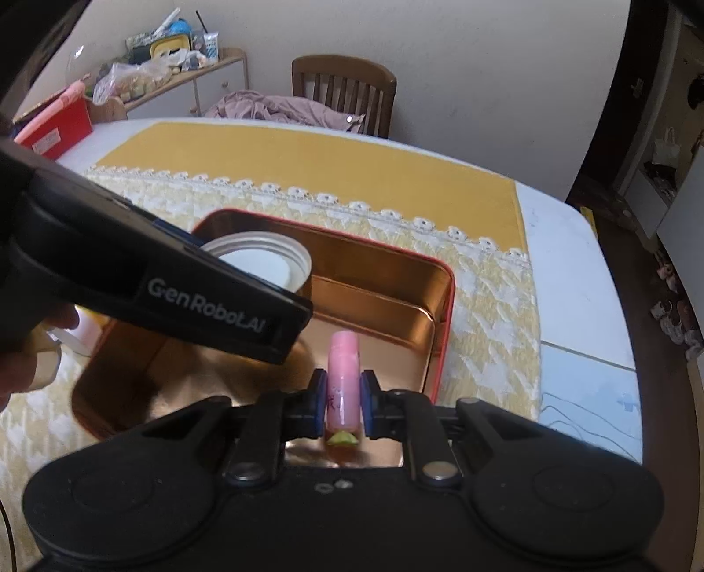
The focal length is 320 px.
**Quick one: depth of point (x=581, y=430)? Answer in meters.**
approx. 0.20m

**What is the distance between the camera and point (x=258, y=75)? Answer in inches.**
approx. 40in

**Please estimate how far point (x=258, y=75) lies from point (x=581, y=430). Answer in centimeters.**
approx. 138cm

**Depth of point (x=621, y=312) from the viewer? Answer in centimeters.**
approx. 27cm

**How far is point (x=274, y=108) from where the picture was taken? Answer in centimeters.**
approx. 89cm

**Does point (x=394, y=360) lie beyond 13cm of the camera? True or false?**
true

